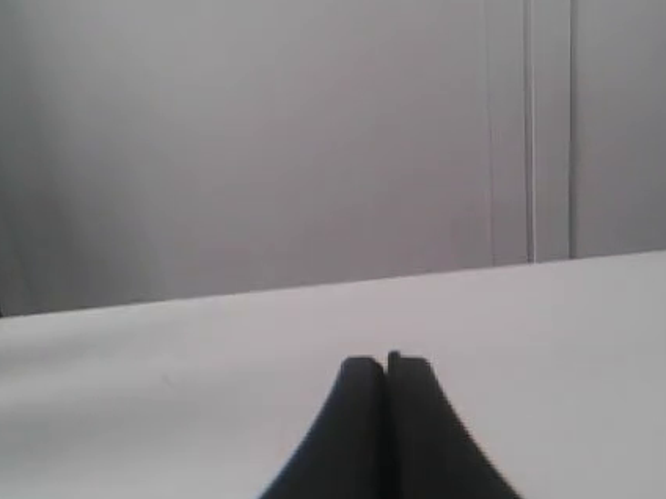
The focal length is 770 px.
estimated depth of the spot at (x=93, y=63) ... 91.6cm.
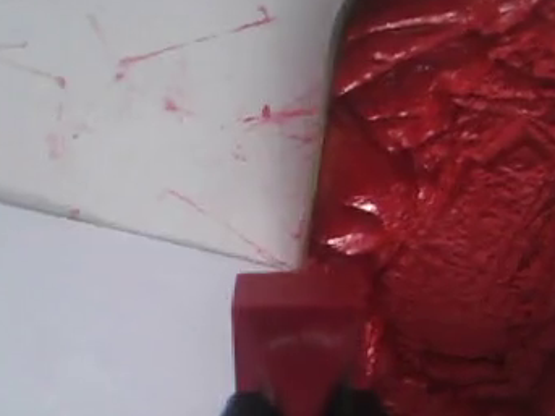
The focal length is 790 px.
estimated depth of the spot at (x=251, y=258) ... 20.5cm.
